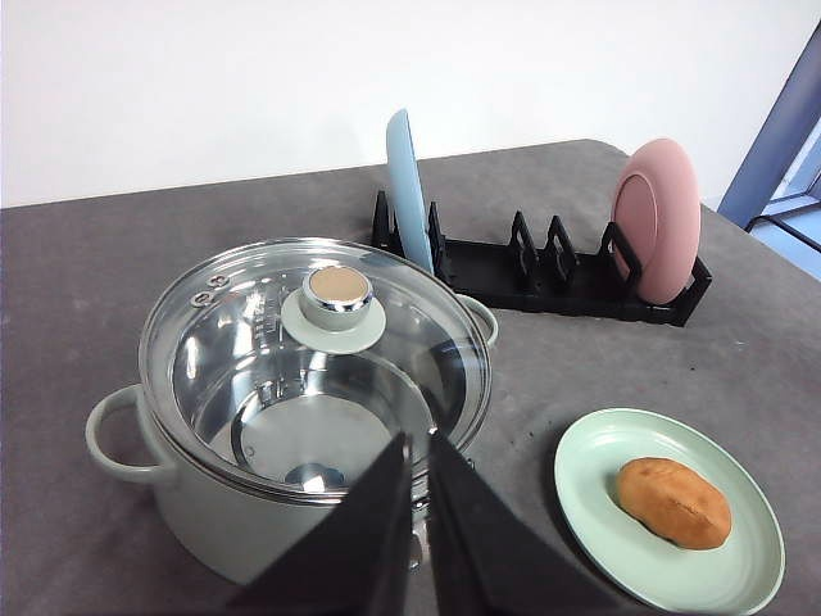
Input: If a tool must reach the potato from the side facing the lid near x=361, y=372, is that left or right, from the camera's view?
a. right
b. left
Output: b
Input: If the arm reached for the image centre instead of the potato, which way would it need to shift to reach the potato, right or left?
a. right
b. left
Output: a
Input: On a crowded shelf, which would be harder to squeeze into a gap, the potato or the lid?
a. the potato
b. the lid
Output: b
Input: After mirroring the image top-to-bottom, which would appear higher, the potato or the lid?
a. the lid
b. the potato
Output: b
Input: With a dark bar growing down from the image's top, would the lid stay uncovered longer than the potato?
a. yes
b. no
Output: b
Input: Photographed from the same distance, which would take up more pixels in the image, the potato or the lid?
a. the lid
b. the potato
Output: a
